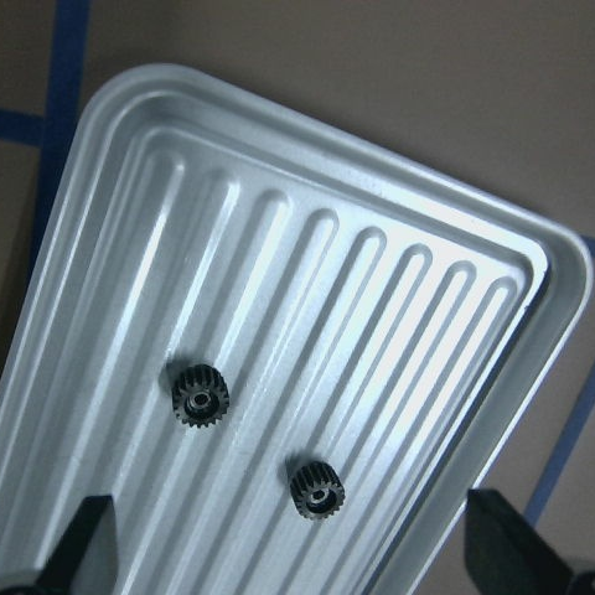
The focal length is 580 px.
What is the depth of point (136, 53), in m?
0.182
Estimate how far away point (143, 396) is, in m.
0.224
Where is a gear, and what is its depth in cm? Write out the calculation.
Pixel: (317, 490)
Edges: (304, 466), (329, 516)
Apparent span = sqrt((329 - 304)^2 + (516 - 466)^2) = 56 px
Physical span: about 2.3 cm
Depth = focal length * physical span / apparent span = 580 * 2.3 / 56 = 23.8 cm
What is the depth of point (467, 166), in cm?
21.1
